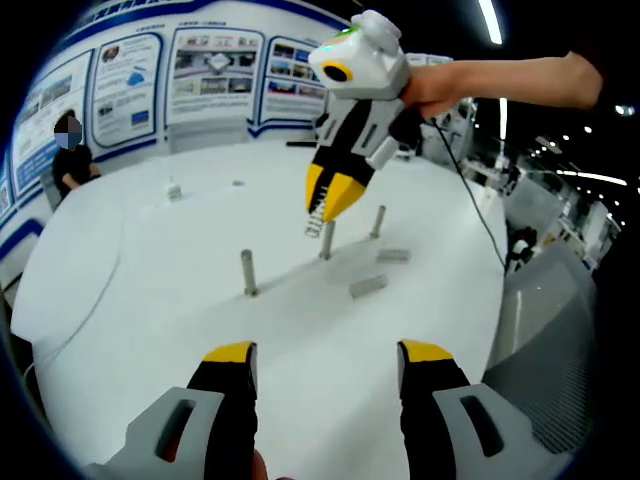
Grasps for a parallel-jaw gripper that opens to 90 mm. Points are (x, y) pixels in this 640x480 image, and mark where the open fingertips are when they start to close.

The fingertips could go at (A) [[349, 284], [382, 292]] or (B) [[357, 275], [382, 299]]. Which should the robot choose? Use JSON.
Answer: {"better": "B", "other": "slips"}

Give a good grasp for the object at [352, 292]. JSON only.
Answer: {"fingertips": [[361, 278], [377, 297]]}

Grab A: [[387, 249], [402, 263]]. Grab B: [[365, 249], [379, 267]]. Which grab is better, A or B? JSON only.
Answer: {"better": "A", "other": "misses"}

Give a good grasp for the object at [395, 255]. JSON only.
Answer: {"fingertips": [[390, 247], [398, 266]]}

